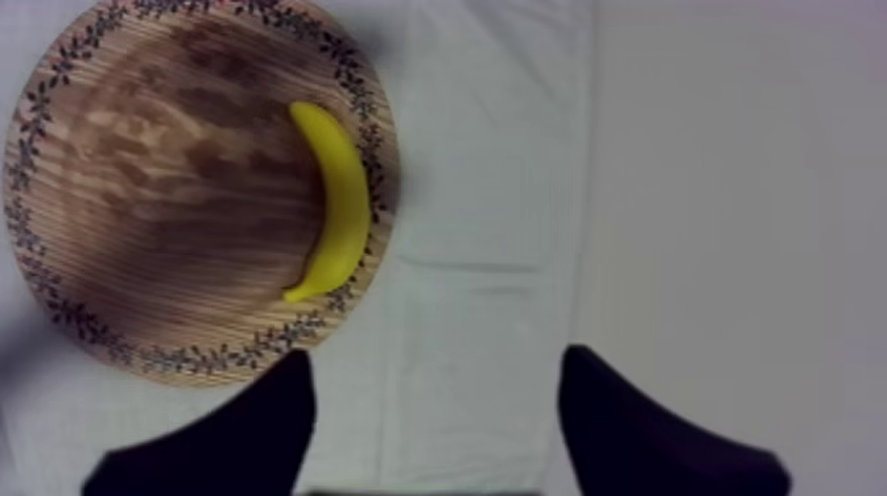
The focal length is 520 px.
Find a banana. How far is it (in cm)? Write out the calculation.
Location: (334, 260)
Opposite edges: (325, 292), (331, 116)
Size in pixels = √((331 - 325)² + (292 - 116)²) = 176 px
Actual size ≈ 12.7 cm
Depth = focal length · actual size / size in pixels = 520 · 12.7 / 176 = 37.5 cm
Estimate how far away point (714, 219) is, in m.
0.413
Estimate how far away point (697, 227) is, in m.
0.425
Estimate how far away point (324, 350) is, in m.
0.396
